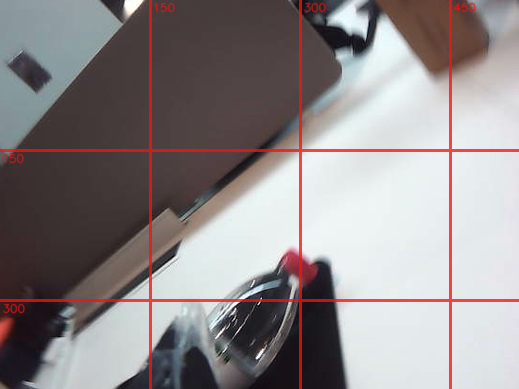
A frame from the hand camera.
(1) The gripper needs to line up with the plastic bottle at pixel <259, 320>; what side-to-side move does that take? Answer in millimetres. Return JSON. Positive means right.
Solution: {"right_mm": 36}
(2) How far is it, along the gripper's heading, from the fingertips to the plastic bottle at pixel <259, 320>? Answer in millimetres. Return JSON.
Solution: {"answer_mm": 176}
